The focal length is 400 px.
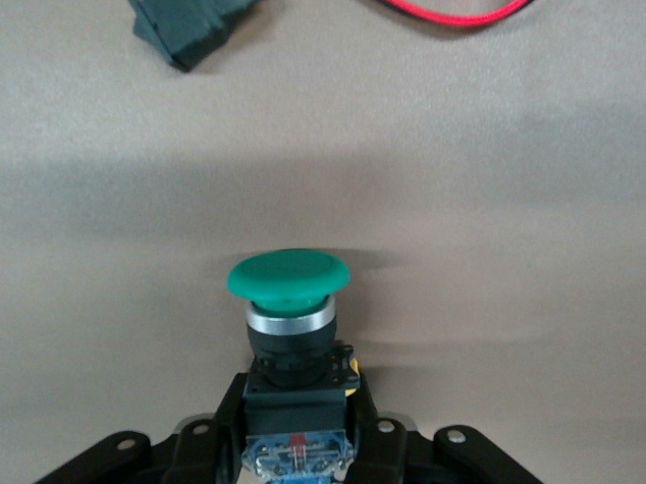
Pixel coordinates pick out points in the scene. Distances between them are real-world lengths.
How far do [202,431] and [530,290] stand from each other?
0.120 meters

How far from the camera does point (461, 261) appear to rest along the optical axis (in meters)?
0.141

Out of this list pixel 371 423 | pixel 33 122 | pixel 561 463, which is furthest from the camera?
pixel 561 463

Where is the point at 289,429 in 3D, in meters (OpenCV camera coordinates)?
(-0.010, 0.057, 0.119)

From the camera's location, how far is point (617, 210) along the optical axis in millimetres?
134

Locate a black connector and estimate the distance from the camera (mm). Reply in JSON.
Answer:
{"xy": [185, 32], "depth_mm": 116}

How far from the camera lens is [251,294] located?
0.361 ft

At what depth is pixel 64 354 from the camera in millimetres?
159

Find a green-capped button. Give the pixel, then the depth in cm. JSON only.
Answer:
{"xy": [289, 323], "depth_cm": 11.2}

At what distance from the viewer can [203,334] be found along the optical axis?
0.153m

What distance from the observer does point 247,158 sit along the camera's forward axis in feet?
0.446

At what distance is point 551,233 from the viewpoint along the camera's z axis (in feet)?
0.449

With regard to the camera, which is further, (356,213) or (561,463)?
(561,463)

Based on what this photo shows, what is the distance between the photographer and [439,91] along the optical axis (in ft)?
0.418

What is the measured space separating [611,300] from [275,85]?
141 mm

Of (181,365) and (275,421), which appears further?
(181,365)

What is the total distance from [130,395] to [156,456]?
6.1 centimetres

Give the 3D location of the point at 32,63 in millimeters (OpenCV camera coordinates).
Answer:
(-97, -59, 132)

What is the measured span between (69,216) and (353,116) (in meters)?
0.108
